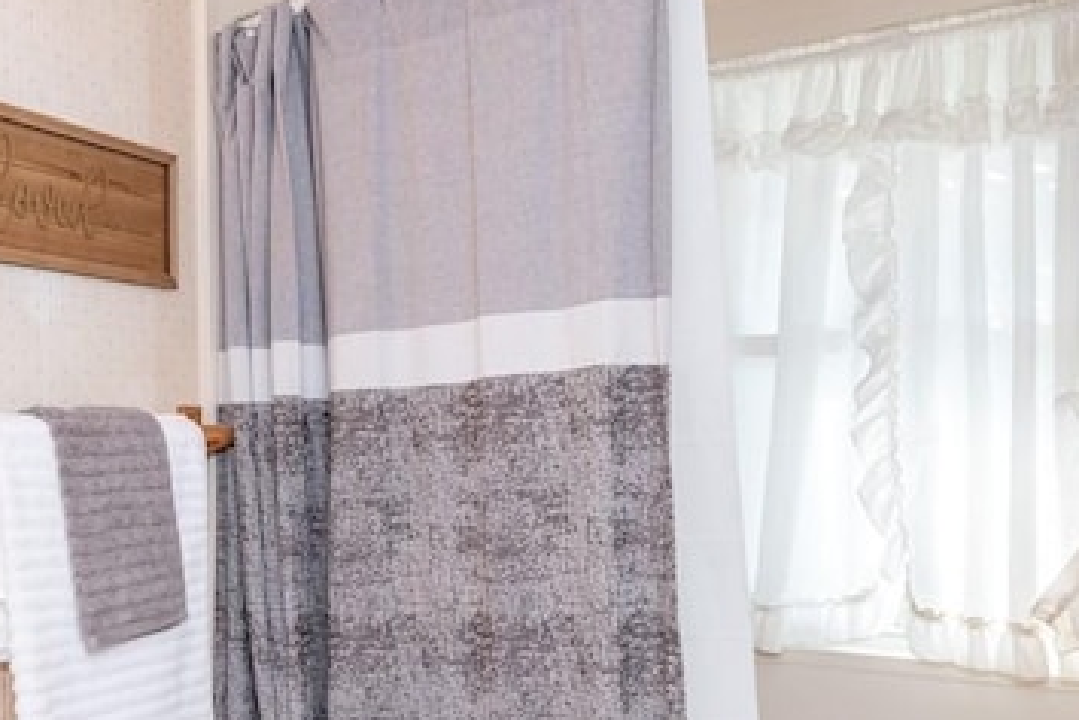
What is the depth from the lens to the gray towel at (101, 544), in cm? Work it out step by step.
Edges: (93, 406), (146, 637)
Real span across the view ≈ 32.8 cm
Span in pixels = √((146 − 93)² + (637 − 406)²) = 237 px
Focal length ≈ 1070 px
Distance from the camera = focal length × real span / span in pixels = 1070 × 32.8 / 237 = 148.1 cm
